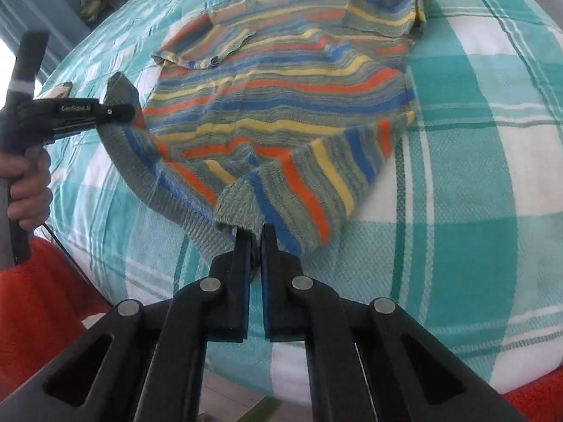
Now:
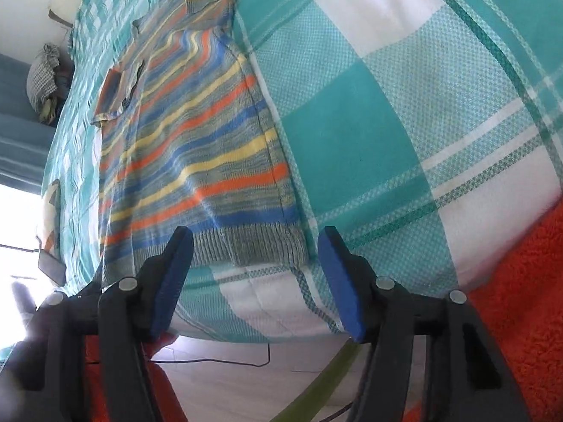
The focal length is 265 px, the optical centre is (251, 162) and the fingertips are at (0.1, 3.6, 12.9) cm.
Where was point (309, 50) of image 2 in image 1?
[481, 173]
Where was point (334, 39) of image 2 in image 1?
[503, 180]
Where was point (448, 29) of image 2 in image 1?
out of view
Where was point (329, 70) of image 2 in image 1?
[490, 207]
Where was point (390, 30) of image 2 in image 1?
[540, 203]
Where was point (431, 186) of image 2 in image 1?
[505, 335]
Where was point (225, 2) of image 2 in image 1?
[401, 48]
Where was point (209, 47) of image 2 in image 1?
[376, 83]
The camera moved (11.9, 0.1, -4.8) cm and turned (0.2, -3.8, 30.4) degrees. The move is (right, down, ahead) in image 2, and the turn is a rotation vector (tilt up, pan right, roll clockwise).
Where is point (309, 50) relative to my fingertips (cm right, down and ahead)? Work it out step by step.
In image 1: (481, 173)
Lens distortion: too large to triangulate
Depth by eye ≈ 17.9 cm
Right of the camera ≈ 4.3 cm
Down from the camera ≈ -8.3 cm
From the fingertips = (right, down, depth) - fingertips = (4.3, -8.3, 17.9) - (0.1, 3.6, 12.9) = (4.2, -11.9, 5.0) cm
Is that point where the fingertips would close? no
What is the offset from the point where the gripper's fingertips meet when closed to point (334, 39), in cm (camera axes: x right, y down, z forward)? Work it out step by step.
In image 1: (503, 180)
Lens distortion: too large to triangulate
Depth by eye ≈ 16.5 cm
Right of the camera ≈ 5.8 cm
Down from the camera ≈ -8.6 cm
From the fingertips = (right, down, depth) - fingertips = (5.8, -8.6, 16.5) - (0.1, 3.6, 12.9) = (5.7, -12.2, 3.6) cm
Is that point where the fingertips would close? no
